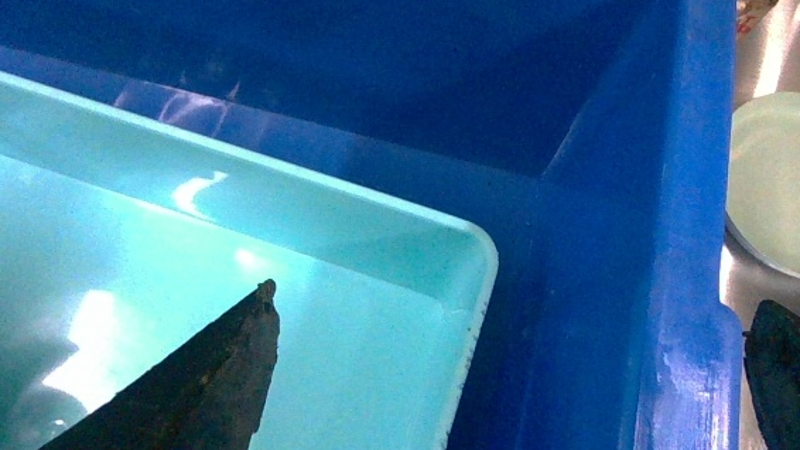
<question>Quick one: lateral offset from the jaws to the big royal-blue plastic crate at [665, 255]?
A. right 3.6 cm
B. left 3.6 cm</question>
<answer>A</answer>
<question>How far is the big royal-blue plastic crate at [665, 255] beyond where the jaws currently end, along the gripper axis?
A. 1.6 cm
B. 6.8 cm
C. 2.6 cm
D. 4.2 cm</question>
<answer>C</answer>
